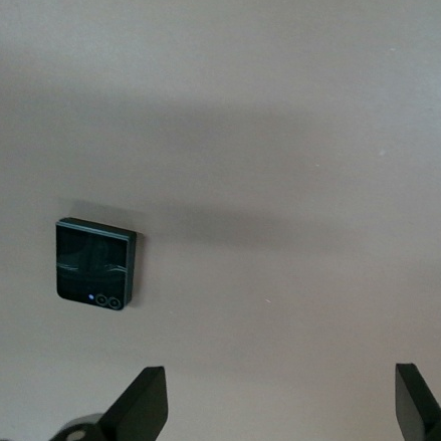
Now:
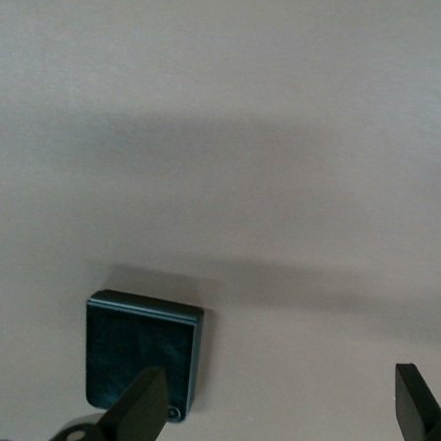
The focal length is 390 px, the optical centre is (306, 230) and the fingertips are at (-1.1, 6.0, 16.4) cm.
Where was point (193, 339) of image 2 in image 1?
[127, 250]
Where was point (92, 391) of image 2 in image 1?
[61, 286]
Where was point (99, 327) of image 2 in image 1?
[65, 241]
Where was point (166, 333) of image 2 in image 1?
[108, 245]
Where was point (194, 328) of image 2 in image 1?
[127, 243]
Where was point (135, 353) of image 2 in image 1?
[89, 259]
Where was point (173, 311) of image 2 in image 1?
[114, 232]
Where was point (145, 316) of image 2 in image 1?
[94, 234]
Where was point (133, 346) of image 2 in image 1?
[87, 254]
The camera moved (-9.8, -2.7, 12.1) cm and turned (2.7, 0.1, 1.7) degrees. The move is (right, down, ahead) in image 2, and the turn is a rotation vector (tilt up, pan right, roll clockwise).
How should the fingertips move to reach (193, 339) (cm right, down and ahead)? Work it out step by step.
In image 1: (127, 250)
Lens distortion: small
With the camera's turn undone = (127, 250) rotated by (-2.7, -0.1, -1.7) degrees = (126, 274)
Disparity in x = 126 - 193 = -67 px
Pixels from centre = 126 - 306 = -180 px
Depth = (focal length * move right - pixels from centre * move ahead) / disparity = (390 * (-9.8) - (-180) * 12.1) / (-67) = (-3822 - (-2178)) / (-67) = -1644 / (-67) = 24.5 cm
Right of the camera = (x - centre x) * depth / focal length = (193 - 306) * 24.5 / 390 = -7.1 cm
Down from the camera = (y - centre y) * depth / focal length = (339 - 230) * 24.5 / 390 = 6.8 cm
From the fingertips = (right, down, depth) - fingertips = (-7.1, 6.8, 24.5) - (-1.1, 6.0, 16.4) = (-6.0, 0.8, 8.1) cm
Between the fingers? no
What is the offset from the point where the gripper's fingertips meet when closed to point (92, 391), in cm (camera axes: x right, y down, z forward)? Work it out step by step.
In image 1: (61, 286)
Lens distortion: small
With the camera's turn undone = (61, 286) rotated by (-2.7, -0.1, -1.7) degrees = (60, 312)
Disparity in y = 312 - 391 = -79 px
Pixels from centre = 312 - 230 = 82 px
Depth = (focal length * move down - pixels from centre * move ahead) / disparity = (390 * (-2.7) - 82 * 12.1) / (-79) = (-1053 - 992.2) / (-79) = -2045.2 / (-79) = 25.9 cm
Right of the camera: about -14.4 cm
Down from the camera: about 10.8 cm
From the fingertips = (right, down, depth) - fingertips = (-14.4, 10.8, 25.9) - (-1.1, 6.0, 16.4) = (-13.3, 4.8, 9.5) cm
Between the fingers? no
